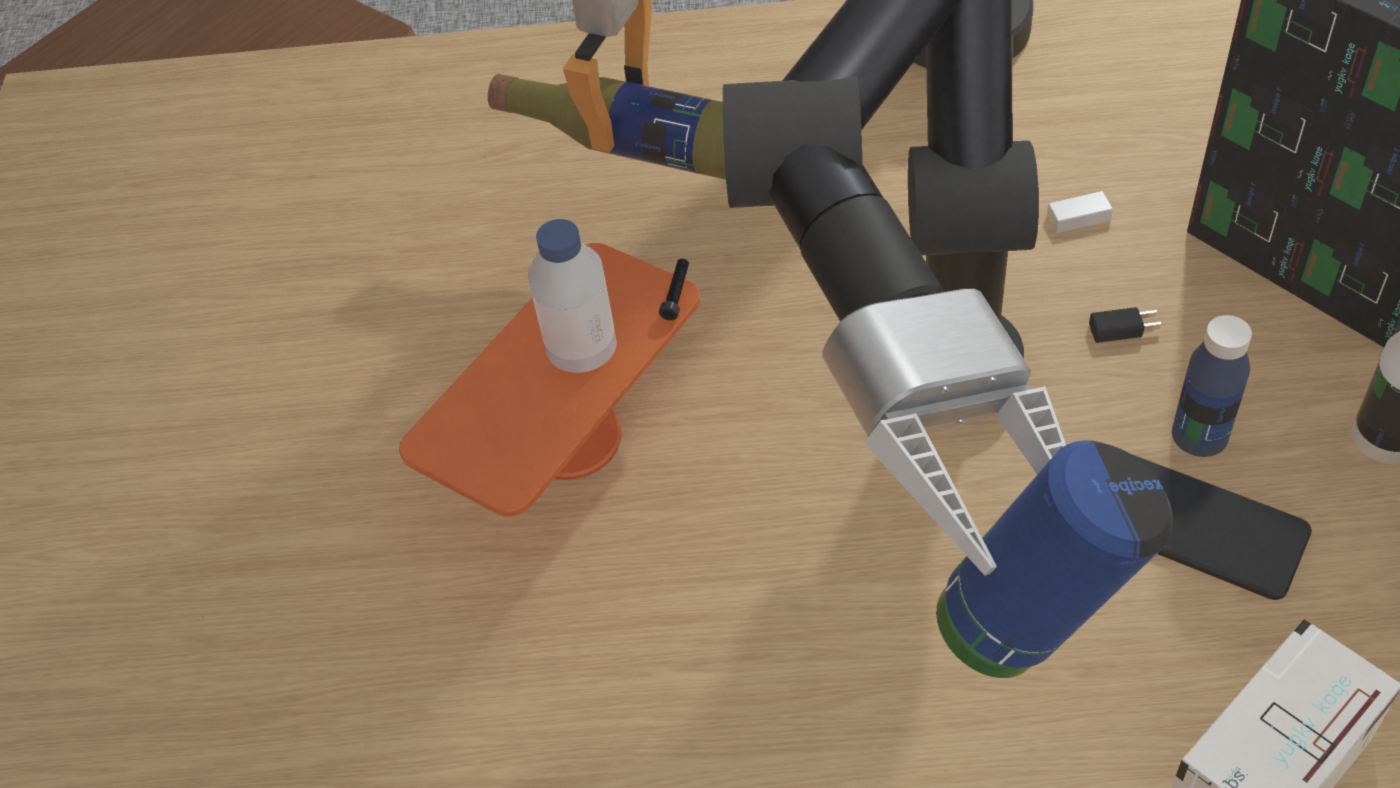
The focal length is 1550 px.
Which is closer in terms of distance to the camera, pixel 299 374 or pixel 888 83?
pixel 888 83

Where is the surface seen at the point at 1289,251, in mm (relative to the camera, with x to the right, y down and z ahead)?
(470, -114, 1239)

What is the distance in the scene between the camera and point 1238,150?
121.7 centimetres

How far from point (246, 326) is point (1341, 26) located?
895mm

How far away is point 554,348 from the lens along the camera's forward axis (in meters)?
1.14

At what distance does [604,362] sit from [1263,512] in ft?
1.62

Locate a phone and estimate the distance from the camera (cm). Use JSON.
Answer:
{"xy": [1231, 535], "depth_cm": 111.9}

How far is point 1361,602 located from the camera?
1.09 metres

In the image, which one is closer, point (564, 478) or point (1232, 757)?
point (1232, 757)

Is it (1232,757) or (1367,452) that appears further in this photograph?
(1367,452)

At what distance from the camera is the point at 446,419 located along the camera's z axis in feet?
3.73

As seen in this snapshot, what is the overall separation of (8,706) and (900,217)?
80.7 centimetres

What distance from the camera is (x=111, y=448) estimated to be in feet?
4.14

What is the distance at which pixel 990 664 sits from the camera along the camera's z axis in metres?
0.85

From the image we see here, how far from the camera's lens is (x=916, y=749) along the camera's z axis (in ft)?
3.43

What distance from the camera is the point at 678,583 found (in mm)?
1141

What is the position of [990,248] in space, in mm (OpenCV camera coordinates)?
(201, -101, 1078)

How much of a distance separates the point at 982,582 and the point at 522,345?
0.48m
